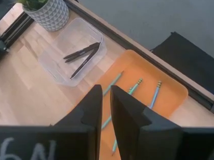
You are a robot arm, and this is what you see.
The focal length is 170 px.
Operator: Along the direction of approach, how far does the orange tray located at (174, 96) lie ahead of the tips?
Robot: ~265 millimetres.
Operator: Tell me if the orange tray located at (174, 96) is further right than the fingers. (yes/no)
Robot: Yes.
